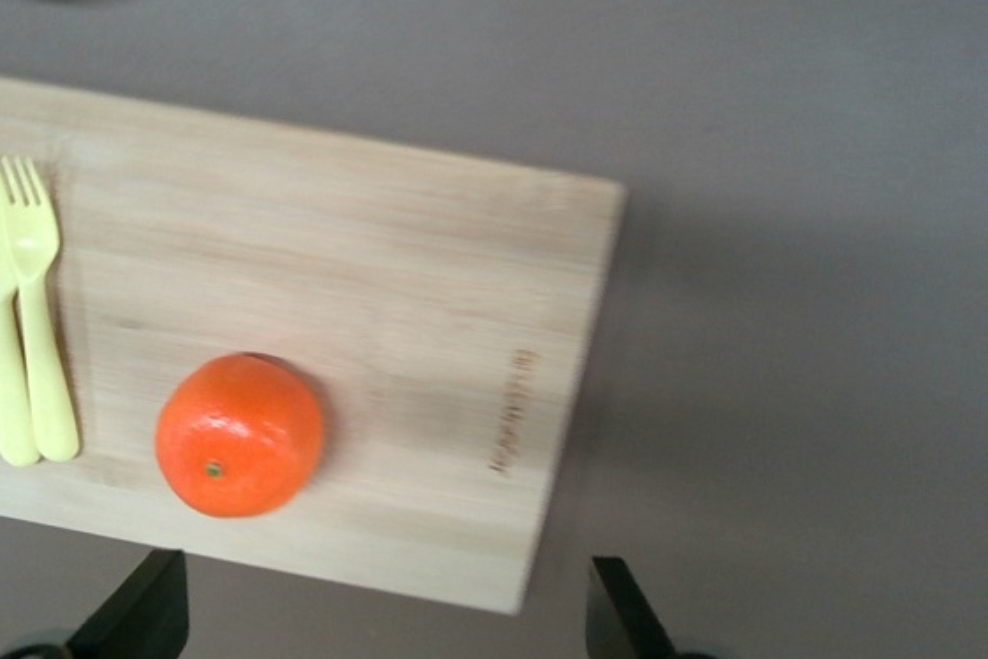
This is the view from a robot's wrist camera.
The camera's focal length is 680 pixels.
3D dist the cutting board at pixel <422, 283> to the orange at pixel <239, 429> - 10.7 cm
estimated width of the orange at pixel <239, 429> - 7.6 cm
